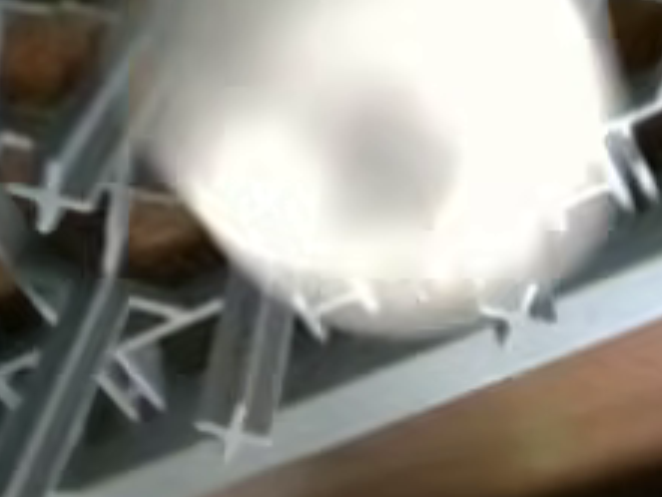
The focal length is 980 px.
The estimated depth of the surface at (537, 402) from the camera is 282 mm.
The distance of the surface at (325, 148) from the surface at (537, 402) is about 181 mm.
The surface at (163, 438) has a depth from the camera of 266 mm.
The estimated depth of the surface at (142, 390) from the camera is 266 mm.
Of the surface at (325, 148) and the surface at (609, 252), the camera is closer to the surface at (325, 148).
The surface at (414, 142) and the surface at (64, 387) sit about 126 mm from each other.
